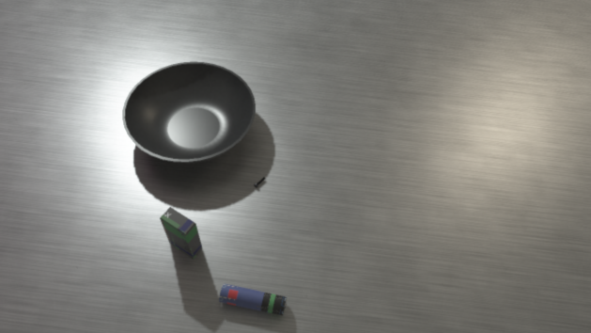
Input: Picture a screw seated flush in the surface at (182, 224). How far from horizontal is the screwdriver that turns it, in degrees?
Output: 89°
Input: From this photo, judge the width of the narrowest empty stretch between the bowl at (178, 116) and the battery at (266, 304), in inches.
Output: 5 in
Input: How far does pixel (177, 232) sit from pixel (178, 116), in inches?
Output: 8 in
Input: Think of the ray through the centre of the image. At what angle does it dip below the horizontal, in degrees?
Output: 56°
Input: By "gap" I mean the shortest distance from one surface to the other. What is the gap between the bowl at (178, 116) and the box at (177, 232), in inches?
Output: 3 in
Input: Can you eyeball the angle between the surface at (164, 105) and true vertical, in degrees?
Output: 57°
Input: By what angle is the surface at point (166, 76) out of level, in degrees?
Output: 60°
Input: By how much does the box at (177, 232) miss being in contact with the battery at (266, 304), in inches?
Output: 2 in
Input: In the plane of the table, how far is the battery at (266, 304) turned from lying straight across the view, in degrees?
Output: 11°
